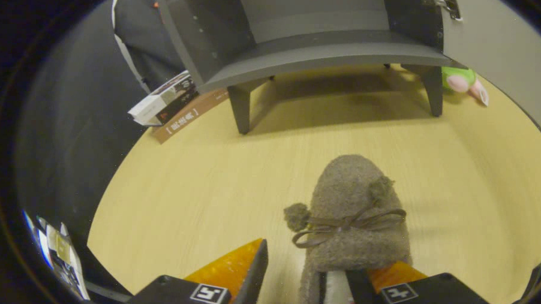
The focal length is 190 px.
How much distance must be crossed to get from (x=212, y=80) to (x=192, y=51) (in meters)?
0.070

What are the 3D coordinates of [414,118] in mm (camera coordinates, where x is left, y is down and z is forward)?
(-245, -74, 261)

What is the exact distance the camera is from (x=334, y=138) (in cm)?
28.1

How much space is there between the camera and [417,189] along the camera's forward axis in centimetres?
17.1

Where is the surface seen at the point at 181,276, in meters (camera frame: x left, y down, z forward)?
(0.123, 0.173, 0.172)

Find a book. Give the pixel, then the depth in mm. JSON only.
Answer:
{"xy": [169, 105], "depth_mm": 449}

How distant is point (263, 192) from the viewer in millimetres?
242

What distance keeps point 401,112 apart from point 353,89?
5.47 inches

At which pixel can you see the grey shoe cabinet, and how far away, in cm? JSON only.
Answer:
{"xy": [301, 49], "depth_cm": 28.1}

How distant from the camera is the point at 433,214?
0.139 m

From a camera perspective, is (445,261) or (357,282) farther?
(445,261)

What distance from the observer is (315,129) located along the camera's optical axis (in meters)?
0.311

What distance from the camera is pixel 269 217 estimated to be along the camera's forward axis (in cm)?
21.1

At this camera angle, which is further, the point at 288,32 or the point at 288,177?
the point at 288,32

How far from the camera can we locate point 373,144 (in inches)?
9.72

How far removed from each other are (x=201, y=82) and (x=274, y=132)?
16.2 cm

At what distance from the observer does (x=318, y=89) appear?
42.8 centimetres

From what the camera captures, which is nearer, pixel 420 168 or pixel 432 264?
pixel 432 264

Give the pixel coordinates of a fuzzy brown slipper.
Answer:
[352, 217]

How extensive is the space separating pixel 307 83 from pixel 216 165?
0.334 m
